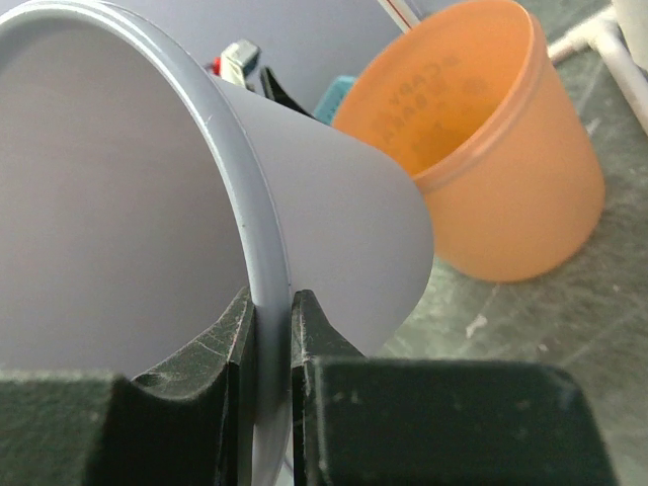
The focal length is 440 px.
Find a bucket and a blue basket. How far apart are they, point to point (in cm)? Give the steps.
Bucket: at (458, 103), depth ≈ 52.5 cm
Blue basket: at (332, 90), depth ≈ 84.7 cm
Offset across the image ≈ 17.7 cm
Depth offset = 84.7 − 52.5 = 32.2 cm
Distance = √(offset across the image² + depth offset²) = √(17.7² + 32.2²) = 36.7 cm
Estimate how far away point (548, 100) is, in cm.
35.3
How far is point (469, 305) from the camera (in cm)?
56.2
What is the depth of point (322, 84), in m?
0.945
